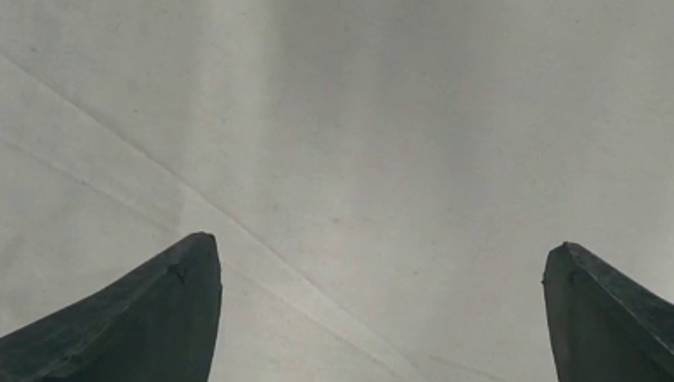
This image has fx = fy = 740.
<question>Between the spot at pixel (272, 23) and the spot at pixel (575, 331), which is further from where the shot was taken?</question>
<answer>the spot at pixel (272, 23)</answer>
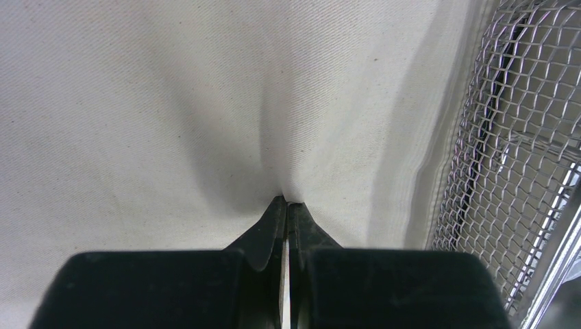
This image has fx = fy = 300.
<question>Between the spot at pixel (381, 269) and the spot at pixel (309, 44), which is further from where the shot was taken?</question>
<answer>the spot at pixel (309, 44)</answer>
